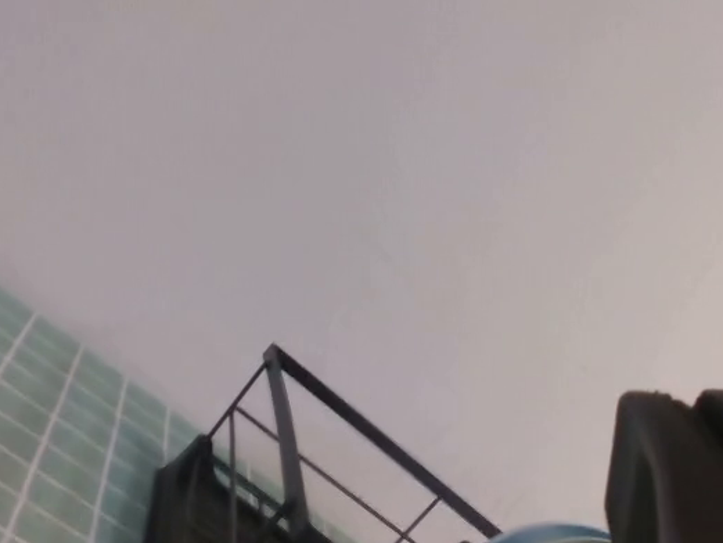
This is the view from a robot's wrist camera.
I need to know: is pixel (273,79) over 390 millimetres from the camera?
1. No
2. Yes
2
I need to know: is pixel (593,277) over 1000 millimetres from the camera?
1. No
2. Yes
1
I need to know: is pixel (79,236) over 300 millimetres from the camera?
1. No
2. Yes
2
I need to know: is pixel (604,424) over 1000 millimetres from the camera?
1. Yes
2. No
2
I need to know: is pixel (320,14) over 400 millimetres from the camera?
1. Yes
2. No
1
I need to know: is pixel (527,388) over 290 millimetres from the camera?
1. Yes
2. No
1
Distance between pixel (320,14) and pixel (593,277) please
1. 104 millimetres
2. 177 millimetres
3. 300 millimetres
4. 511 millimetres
3
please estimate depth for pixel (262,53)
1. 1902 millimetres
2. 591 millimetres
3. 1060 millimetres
2
